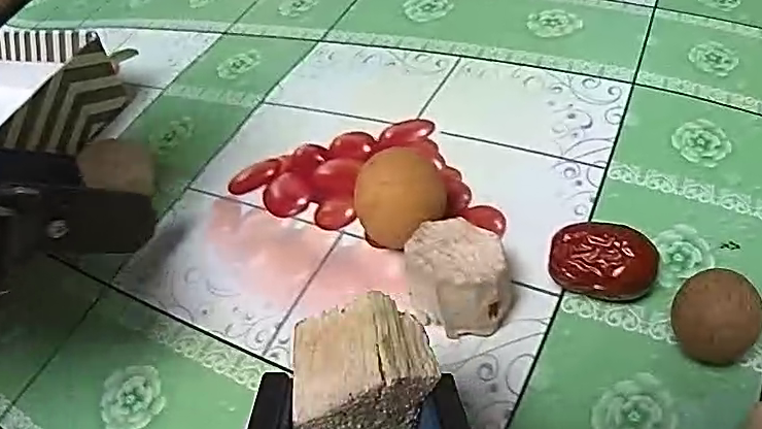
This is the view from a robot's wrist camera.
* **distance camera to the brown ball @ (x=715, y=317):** 127 mm
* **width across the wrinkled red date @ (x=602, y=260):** 19 mm
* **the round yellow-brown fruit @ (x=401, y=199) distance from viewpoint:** 168 mm
